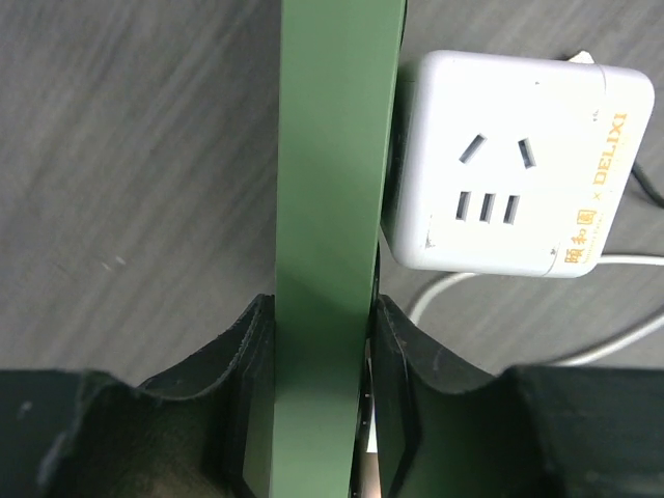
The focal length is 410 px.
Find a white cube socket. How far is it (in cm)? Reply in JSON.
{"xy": [517, 155], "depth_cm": 9.8}
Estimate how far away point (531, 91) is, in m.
0.093
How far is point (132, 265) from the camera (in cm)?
16.6
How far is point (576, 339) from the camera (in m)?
0.199
